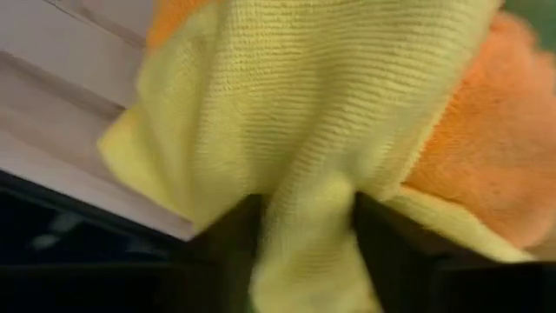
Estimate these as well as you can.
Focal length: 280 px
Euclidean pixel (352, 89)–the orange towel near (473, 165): 6 cm
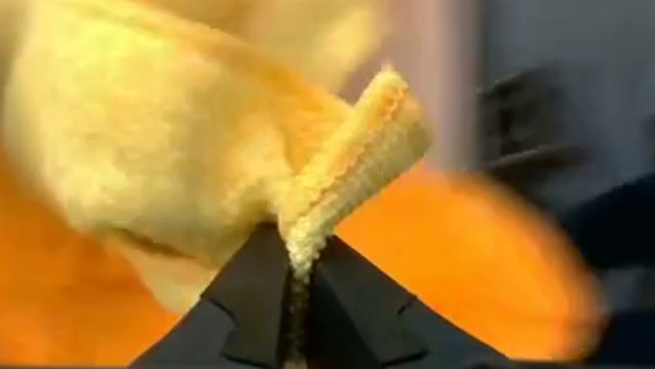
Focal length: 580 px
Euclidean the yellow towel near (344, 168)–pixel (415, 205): 22 cm
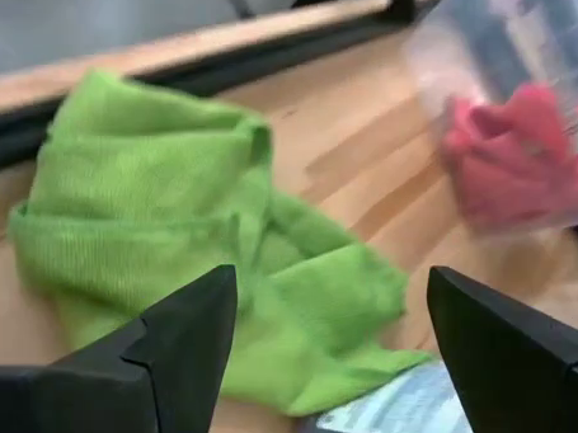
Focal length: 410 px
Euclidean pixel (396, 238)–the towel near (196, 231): 18 cm
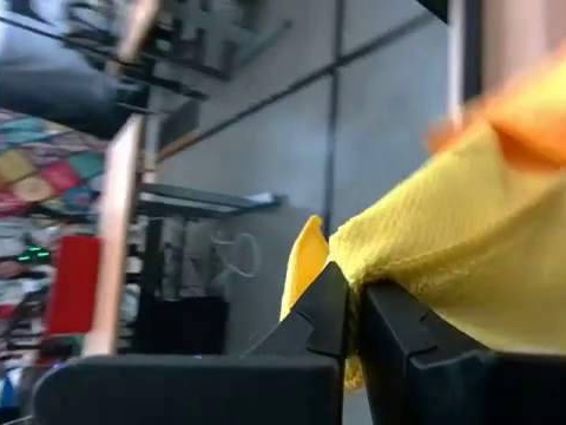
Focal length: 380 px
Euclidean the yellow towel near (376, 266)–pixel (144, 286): 293 cm
